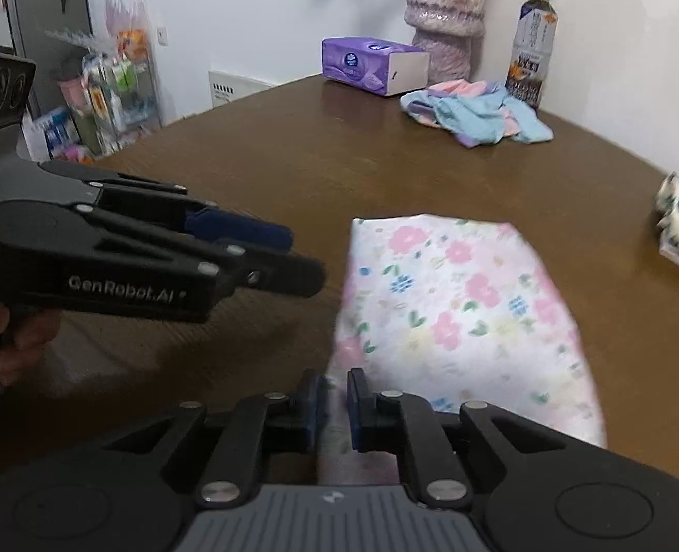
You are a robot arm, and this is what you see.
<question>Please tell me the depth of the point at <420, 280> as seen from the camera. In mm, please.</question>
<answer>roughly 163 mm</answer>
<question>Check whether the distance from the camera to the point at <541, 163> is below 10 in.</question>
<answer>no</answer>
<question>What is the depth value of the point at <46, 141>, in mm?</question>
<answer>roughly 1902 mm</answer>
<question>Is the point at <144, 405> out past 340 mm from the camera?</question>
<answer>no</answer>
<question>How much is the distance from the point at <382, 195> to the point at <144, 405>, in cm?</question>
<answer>roughly 24.6 cm</answer>
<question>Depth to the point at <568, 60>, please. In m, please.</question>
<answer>roughly 0.489 m</answer>
